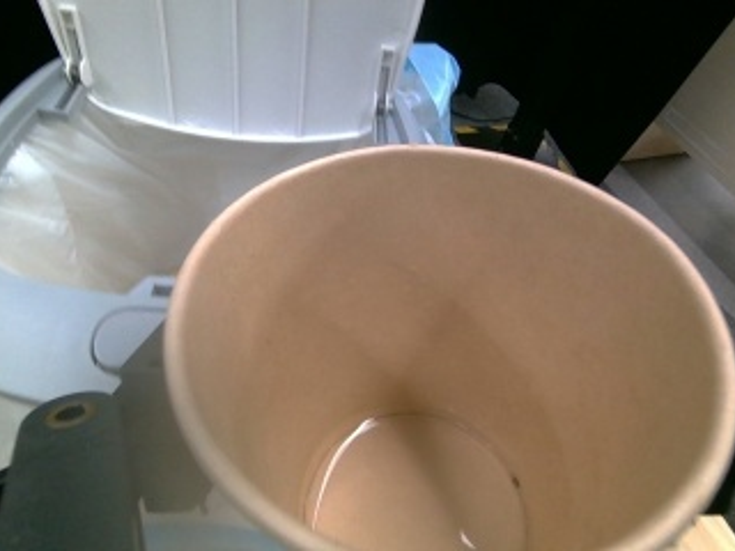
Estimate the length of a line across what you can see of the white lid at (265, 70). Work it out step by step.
Real size ≈ 15.8 cm
Opposite edges: (67, 70), (400, 70)
Size in the image = 400 − 67 = 333 px
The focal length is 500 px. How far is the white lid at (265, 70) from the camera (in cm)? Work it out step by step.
Depth = focal length × real size / size in the image = 500 × 15.8 / 333 = 23.7 cm
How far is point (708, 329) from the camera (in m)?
0.070
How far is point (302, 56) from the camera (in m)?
0.239
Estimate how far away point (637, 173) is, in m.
1.820
